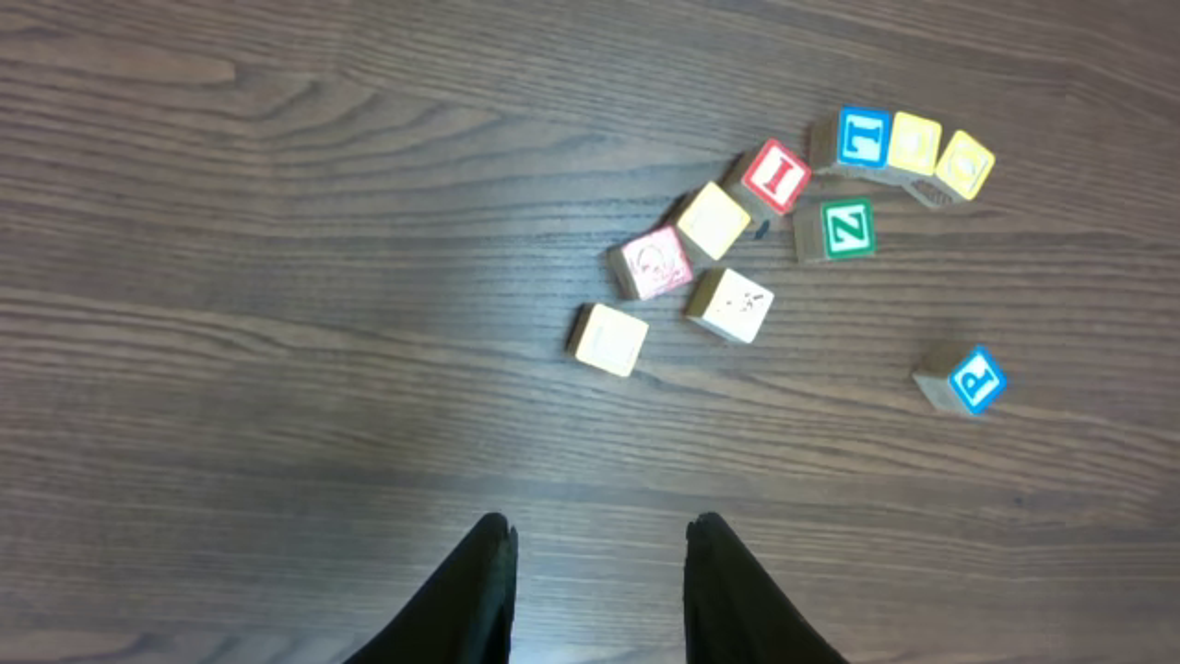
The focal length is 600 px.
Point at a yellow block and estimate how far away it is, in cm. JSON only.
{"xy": [609, 338], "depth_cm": 30.0}
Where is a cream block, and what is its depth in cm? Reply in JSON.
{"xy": [732, 305], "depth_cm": 31.1}
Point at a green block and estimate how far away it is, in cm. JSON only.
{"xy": [845, 229], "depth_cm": 32.1}
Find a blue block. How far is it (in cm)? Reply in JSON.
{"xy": [972, 380], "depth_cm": 34.1}
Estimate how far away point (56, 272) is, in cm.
27.9
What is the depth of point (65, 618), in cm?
28.6
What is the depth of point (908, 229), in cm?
36.3
